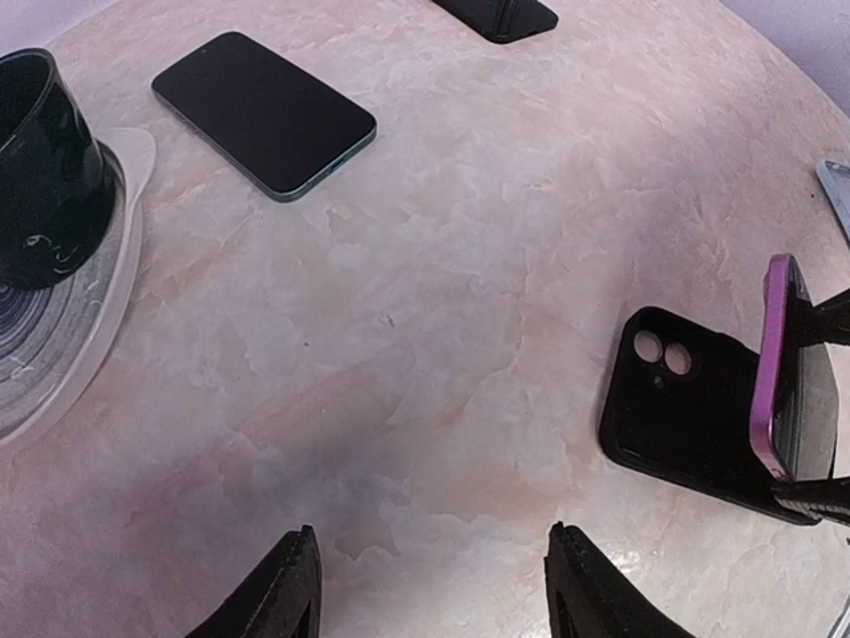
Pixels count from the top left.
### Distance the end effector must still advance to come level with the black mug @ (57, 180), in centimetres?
9.4 cm

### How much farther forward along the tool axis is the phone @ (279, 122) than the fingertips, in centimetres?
19.0 cm

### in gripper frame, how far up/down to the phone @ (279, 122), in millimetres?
up 81 mm

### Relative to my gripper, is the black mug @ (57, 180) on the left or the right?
left

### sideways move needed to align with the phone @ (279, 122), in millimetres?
left 79 mm

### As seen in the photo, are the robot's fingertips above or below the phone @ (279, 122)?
below

